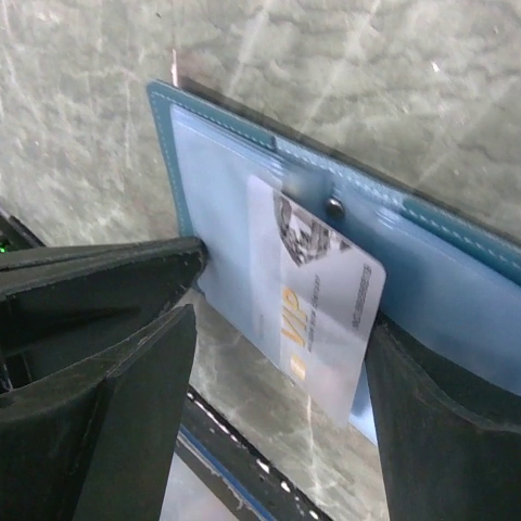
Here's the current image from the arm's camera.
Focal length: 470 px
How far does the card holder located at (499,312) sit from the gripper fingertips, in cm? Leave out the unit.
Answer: 6.6
